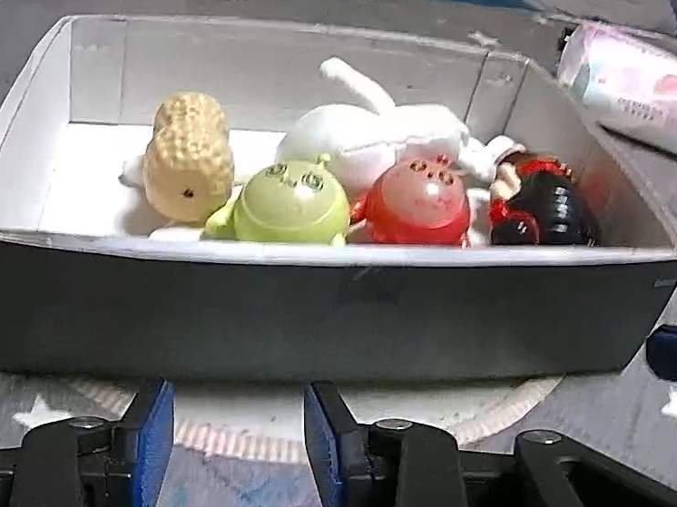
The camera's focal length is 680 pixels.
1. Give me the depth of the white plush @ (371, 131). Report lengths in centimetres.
32.7 cm
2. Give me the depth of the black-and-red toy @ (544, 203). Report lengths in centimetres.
28.6 cm
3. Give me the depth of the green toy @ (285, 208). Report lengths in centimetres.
27.3 cm
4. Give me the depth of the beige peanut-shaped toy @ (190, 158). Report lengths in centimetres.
28.4 cm
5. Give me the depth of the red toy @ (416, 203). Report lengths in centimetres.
28.7 cm
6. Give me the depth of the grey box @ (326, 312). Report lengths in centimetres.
23.2 cm
